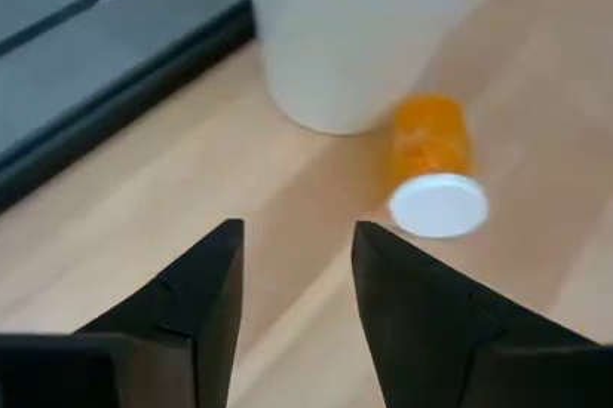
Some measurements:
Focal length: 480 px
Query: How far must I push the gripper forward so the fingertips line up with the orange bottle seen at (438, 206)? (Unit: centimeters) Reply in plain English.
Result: The orange bottle lies ahead of the gripper tips, along the gripper axis, by 11.9 cm.
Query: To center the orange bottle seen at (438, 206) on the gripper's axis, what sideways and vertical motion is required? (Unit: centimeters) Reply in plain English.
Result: In the gripper's own frame, pointing the fingers straight at the orange bottle seen at (438, 206) calls for a shift of 7.9 cm to the right and 4.6 cm down.
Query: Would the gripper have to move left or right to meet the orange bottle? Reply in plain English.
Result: With the gripper as reference, the orange bottle sits to the right.
